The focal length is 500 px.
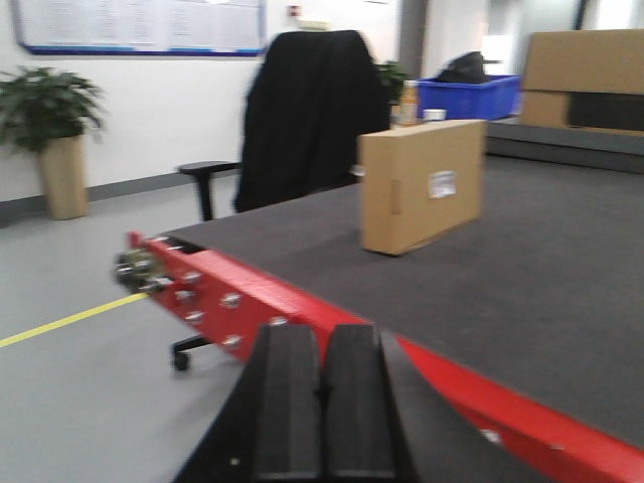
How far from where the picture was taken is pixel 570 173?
1063 mm

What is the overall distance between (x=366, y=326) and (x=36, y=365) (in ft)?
6.529

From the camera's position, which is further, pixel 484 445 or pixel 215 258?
pixel 215 258

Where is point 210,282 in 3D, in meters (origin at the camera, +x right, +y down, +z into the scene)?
(-0.135, 0.067, 0.593)

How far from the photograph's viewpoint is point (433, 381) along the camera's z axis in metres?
0.390

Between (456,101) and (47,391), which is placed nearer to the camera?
(47,391)

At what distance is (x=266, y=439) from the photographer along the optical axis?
0.256ft

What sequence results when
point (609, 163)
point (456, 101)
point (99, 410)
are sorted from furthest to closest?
point (456, 101) > point (99, 410) > point (609, 163)

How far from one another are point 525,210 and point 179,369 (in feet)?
4.328

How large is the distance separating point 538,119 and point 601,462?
1190mm

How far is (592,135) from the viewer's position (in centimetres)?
107.8

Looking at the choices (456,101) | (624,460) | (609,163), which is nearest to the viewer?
(624,460)

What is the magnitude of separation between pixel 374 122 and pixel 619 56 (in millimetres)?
661

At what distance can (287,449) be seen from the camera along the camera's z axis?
7.6cm

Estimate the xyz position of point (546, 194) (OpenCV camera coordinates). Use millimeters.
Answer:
(411, -59, 922)

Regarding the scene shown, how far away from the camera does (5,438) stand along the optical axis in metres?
1.425

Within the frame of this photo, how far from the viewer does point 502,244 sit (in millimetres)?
705

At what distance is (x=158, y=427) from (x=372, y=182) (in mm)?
1189

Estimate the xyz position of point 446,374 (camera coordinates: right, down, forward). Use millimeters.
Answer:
(96, 117, 393)

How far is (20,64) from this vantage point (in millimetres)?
3124

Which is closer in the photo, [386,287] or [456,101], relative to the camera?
[386,287]

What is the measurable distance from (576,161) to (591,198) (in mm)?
269

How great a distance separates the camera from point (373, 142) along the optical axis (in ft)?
2.031
